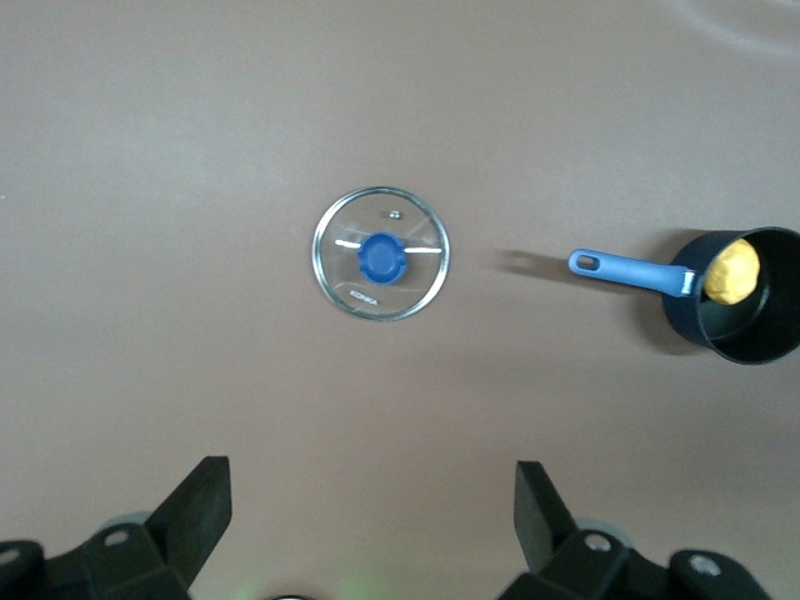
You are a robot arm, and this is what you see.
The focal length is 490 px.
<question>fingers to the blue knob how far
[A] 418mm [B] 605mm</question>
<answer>A</answer>
